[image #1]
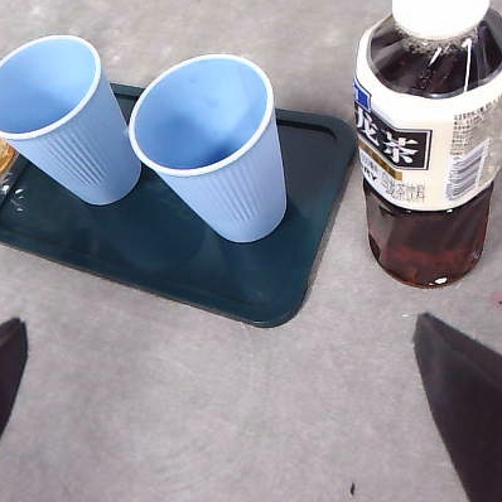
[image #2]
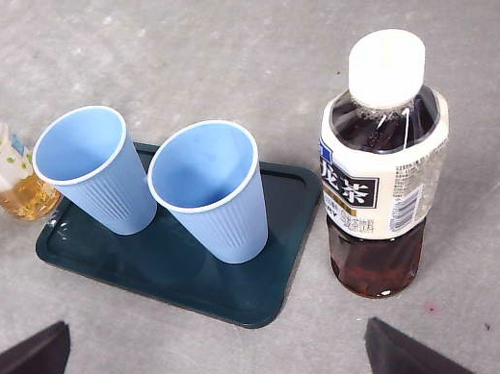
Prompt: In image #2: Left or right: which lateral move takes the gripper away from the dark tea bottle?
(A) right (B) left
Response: (B) left

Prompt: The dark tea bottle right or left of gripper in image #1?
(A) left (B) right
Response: (B) right

